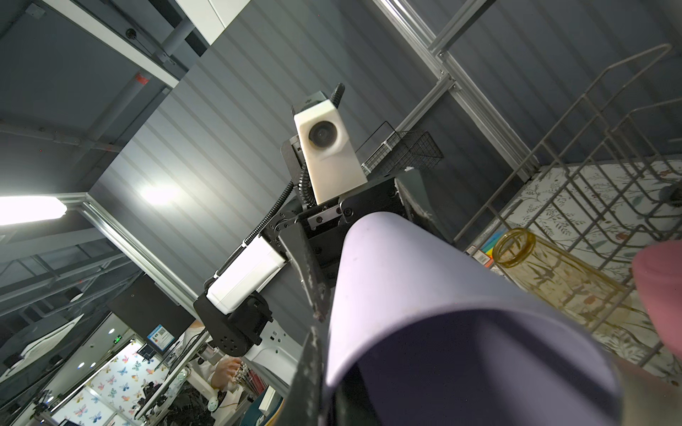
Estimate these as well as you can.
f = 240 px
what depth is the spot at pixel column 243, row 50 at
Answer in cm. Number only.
69.5
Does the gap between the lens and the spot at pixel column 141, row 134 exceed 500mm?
yes
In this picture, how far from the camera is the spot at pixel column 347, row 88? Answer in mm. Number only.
723
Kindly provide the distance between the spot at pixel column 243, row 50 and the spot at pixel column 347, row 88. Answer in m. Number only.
0.319
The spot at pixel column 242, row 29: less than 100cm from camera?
yes
